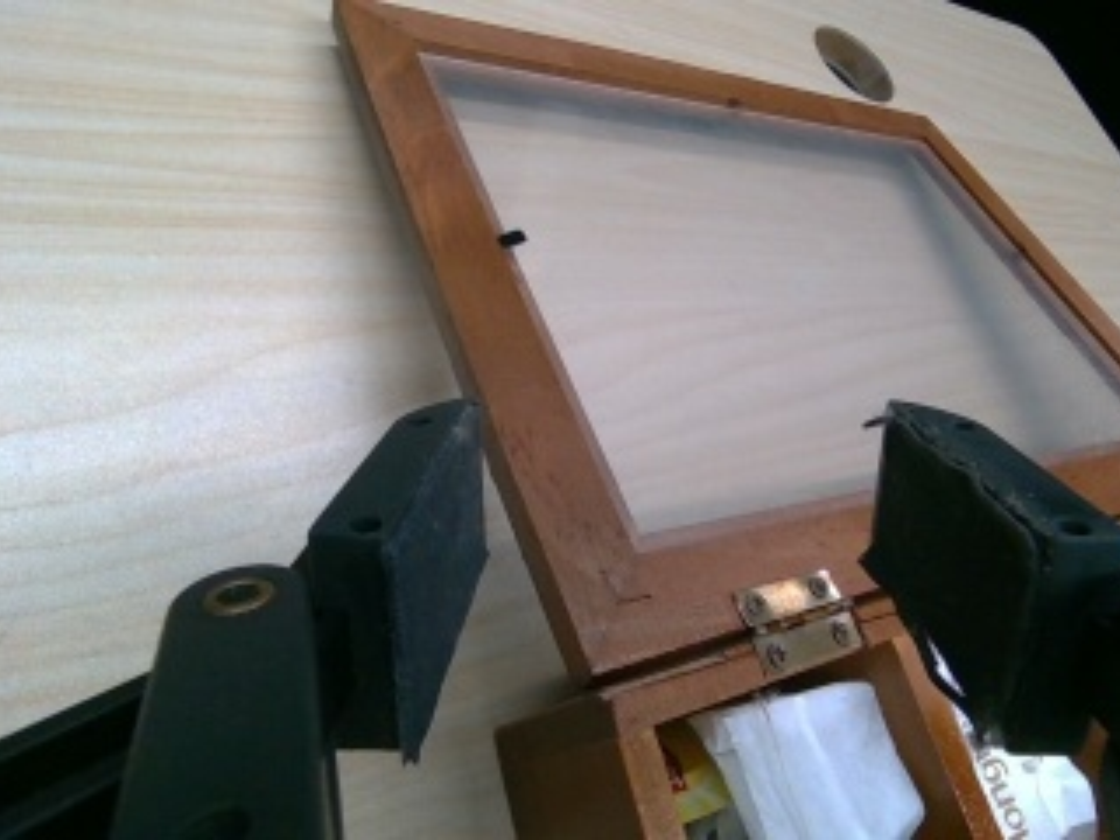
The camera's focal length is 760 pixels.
Operator: If depth is the z coordinate along the optical axis, pointing away from the lens, is the depth of the hinge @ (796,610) higher than that of the lid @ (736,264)?
Robot: no
Operator: Would `dist(the lid) < dist(the hinge)` evaluate to true, with dist measured from the camera?
Robot: no
Operator: Would pulling the lid to the left bring it closer to the centre of the photo?
Robot: yes
